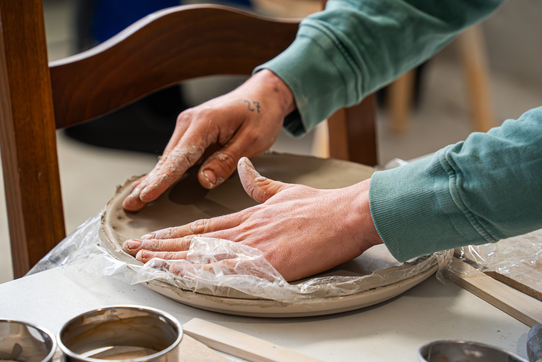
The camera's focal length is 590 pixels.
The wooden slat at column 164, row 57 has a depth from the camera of 23.0 inches.
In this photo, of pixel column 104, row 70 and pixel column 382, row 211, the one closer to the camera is pixel column 382, row 211.
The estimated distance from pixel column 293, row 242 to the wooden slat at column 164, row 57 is 11.5 inches.
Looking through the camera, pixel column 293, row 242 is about 14.7 inches away.
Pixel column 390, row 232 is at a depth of 14.4 inches.
